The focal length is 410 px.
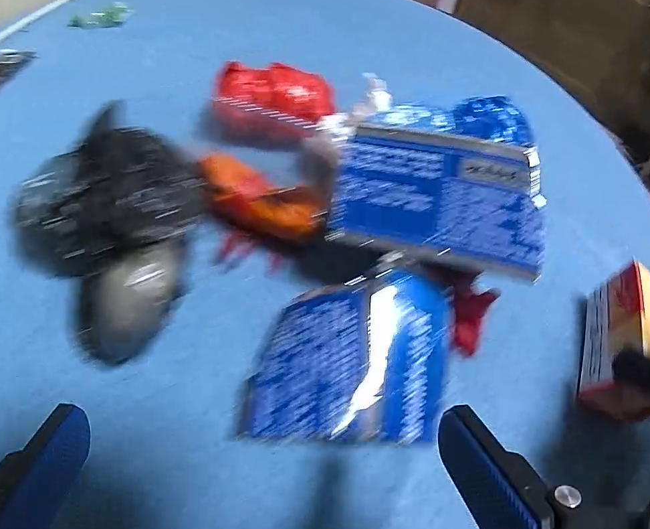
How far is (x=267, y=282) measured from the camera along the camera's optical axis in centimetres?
20.5

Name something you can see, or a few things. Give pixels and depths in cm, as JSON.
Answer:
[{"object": "red wrapper", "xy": [273, 98], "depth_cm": 24.0}, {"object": "black bag", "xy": [108, 192], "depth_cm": 14.7}, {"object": "blue wrapper", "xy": [348, 366], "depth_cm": 16.2}, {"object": "larger blue packet", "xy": [443, 192], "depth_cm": 16.8}]

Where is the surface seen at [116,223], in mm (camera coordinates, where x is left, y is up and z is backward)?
(81, 17, -145)

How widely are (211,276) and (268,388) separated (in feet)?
0.221

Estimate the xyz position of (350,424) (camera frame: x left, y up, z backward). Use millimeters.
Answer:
(-11, -63, -155)

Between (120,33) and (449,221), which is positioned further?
(120,33)

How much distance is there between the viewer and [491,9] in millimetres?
2000

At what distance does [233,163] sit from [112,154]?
0.234 ft

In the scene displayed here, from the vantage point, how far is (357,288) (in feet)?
0.578

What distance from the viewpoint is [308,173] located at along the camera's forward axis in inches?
10.14

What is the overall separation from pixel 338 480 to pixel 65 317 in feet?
0.489

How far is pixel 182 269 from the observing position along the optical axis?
0.529ft

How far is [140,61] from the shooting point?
1.032ft

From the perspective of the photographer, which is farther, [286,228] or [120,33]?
[120,33]

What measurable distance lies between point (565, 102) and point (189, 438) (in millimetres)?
591

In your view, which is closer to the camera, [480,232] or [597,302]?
[480,232]

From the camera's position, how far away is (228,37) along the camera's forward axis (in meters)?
0.364

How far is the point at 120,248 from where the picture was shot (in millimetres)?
146
